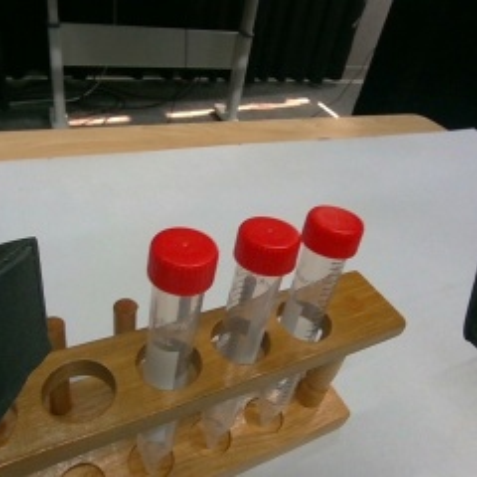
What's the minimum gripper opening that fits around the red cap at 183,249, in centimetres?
1.9 centimetres

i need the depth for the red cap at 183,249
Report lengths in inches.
5.0 inches

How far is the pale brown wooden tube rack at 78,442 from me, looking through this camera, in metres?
0.127 metres

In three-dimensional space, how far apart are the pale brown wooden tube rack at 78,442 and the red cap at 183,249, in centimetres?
6.5 centimetres

